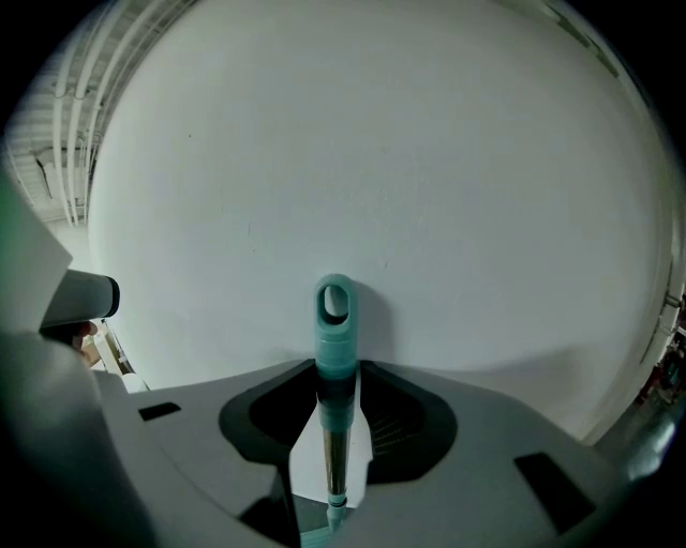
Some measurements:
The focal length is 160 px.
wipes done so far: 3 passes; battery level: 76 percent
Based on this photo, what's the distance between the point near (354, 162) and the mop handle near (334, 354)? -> 105 millimetres
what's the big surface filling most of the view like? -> plain, smooth and whitish
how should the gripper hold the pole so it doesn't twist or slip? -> close the jaws firmly around the shaft and keep it lined up straight before moving.
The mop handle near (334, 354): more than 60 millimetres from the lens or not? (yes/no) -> yes
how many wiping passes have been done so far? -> 3 passes have been done so far.
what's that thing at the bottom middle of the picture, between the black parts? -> it's a pole with a teal end that has a hanging hole in it, like a mop or broom handle.
